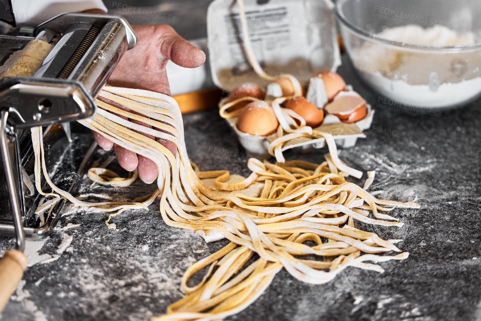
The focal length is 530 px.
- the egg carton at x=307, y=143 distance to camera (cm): 54
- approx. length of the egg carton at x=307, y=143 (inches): 6
